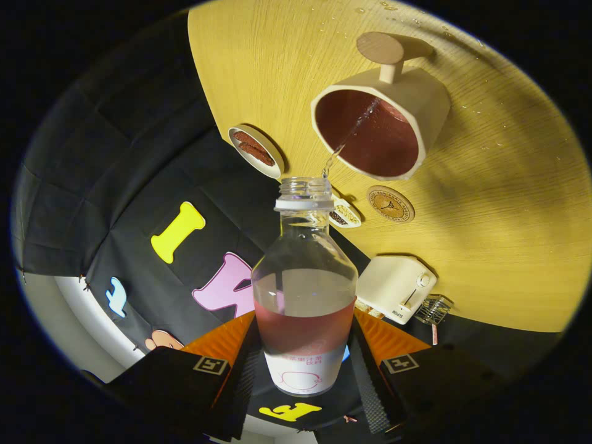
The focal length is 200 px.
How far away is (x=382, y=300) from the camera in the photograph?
0.388 m

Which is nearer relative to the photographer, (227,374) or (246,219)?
(227,374)

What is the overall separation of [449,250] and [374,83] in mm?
392

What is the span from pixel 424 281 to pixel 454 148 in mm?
368

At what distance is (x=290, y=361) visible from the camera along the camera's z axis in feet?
0.320

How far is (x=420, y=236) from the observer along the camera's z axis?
0.374 m

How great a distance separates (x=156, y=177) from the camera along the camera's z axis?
0.831 metres

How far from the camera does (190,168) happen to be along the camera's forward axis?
2.745ft

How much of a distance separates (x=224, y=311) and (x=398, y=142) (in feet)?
2.785

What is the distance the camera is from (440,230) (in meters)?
0.297

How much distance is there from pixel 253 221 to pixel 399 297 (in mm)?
603

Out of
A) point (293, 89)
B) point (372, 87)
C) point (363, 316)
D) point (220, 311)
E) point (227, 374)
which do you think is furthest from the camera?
point (220, 311)

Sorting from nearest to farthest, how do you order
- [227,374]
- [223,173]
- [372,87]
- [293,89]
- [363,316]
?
1. [227,374]
2. [372,87]
3. [363,316]
4. [293,89]
5. [223,173]

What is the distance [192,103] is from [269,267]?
1025 mm

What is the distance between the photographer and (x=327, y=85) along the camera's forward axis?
0.199 meters

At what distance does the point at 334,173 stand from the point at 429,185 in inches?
8.43

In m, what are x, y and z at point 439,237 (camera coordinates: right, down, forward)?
(0.275, 0.032, 0.316)

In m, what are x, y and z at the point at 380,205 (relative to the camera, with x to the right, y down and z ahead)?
(0.172, -0.040, 0.384)

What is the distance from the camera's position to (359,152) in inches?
6.50

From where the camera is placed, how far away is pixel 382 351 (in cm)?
7.7

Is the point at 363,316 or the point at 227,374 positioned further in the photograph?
the point at 363,316

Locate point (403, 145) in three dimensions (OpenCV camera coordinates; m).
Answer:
(0.098, -0.083, 0.155)

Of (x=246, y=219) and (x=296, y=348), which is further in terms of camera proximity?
(x=246, y=219)
